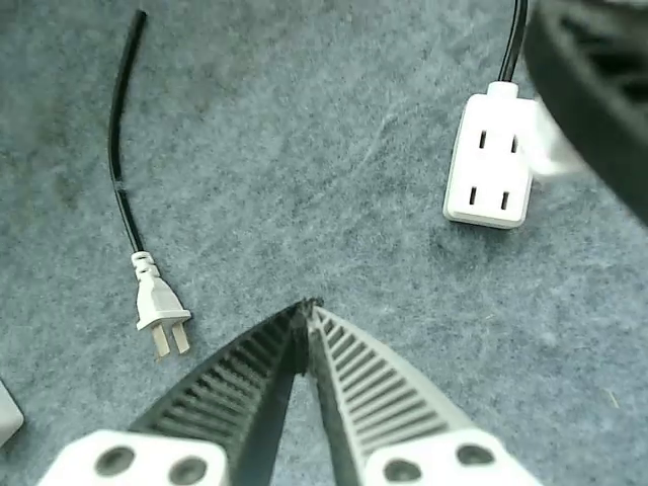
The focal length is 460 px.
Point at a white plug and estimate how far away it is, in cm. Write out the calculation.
Position in the image: (489, 181)
Edges: (482, 225), (506, 82)
Span in the image = sqrt((506 - 482)**2 + (225 - 82)**2) = 145 px
True span ~ 5.7 cm
Depth = focal length * true span / span in the image = 460 * 5.7 / 145 = 18.1 cm
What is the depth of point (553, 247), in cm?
18.8
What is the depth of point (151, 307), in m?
0.21
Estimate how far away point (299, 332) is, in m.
0.12
